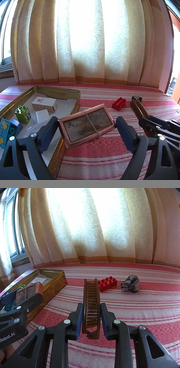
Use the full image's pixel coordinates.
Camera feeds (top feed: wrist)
The distance from the camera to the green block at (23, 114) is 154 mm.
By my estimate, the spot at pixel (58, 103) is 271 mm from the camera.
Measured from the camera, the copper-framed box at (86, 125) is 100 mm away.
Between the small white box at (42, 115) and the gold tin at (68, 91), the one closer to the camera is the small white box.
The spot at pixel (31, 67) appears at a camera distance of 378 mm.
By my estimate, the spot at pixel (48, 31) is 304 mm from the camera.
Between the spot at pixel (65, 90) and the white carton at (45, 103), the more distant from the lens is the spot at pixel (65, 90).
